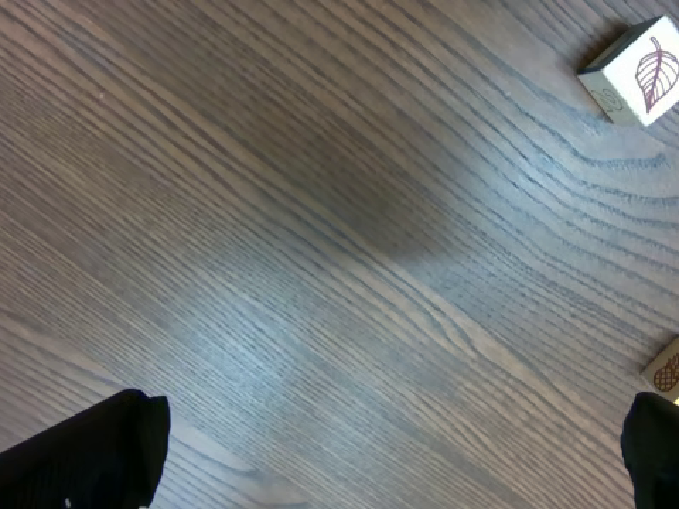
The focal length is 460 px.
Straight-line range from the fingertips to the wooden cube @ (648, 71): 17.0 cm.
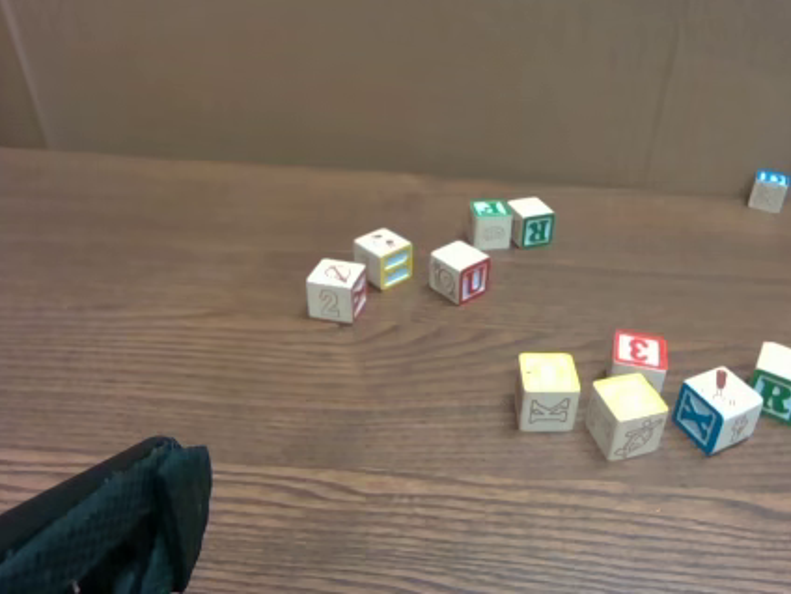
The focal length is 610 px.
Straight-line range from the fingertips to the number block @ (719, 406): 25.2 cm.
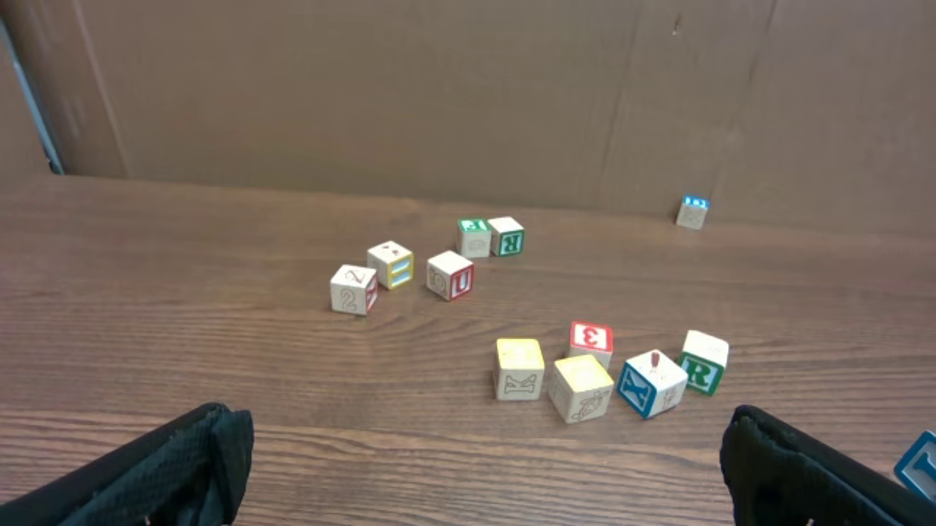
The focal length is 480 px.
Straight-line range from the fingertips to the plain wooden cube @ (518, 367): 22.5 cm.
